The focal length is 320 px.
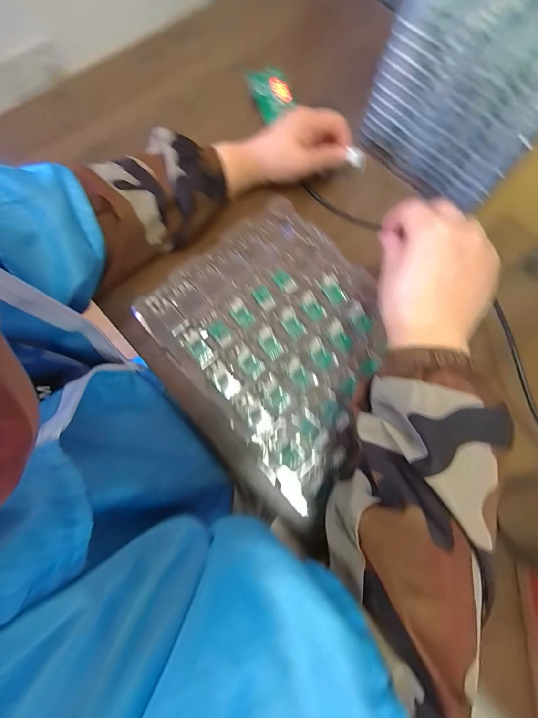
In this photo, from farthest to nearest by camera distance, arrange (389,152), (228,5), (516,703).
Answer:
1. (228,5)
2. (389,152)
3. (516,703)

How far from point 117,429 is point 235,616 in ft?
0.51

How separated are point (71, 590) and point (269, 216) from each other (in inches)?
13.55

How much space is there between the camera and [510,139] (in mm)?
285

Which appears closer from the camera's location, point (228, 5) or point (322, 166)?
point (322, 166)

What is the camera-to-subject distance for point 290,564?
161 millimetres

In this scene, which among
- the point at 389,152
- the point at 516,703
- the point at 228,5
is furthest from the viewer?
the point at 228,5

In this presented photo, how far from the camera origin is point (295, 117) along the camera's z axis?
1.075 ft

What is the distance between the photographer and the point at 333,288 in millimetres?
340

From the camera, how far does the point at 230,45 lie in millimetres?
425

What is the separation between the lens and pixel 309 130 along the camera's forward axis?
33.0cm

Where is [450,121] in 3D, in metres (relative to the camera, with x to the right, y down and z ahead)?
(0.178, -0.233, 0.312)

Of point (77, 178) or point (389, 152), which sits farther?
point (389, 152)

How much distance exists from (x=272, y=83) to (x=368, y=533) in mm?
507

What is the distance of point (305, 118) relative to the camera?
328 millimetres

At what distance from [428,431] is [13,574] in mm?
188

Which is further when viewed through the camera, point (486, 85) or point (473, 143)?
point (473, 143)

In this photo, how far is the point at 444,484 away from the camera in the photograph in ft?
0.53

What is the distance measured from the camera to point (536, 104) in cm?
26.1

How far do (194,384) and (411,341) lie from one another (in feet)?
0.66

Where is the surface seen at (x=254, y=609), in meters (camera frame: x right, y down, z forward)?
(-0.007, 0.115, 0.146)

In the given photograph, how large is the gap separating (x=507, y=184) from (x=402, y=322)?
22.8 cm

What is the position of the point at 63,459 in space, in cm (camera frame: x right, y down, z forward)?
(-9.8, 4.8, 15.2)
